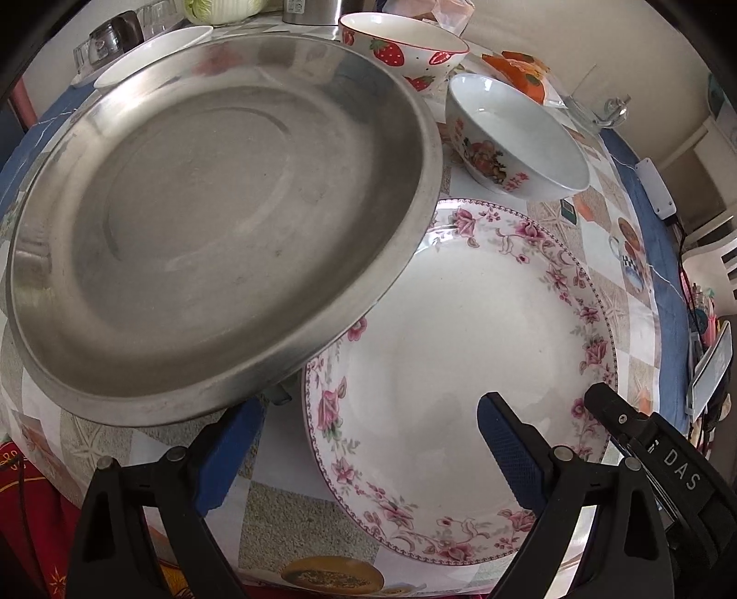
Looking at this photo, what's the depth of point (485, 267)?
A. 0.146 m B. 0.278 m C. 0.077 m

A

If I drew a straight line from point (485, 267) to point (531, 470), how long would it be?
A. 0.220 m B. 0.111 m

B

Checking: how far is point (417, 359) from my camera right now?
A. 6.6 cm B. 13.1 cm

B

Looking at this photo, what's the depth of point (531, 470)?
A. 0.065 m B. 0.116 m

A

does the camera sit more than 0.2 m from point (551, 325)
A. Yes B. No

B

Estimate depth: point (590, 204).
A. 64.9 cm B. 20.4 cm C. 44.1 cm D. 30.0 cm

B

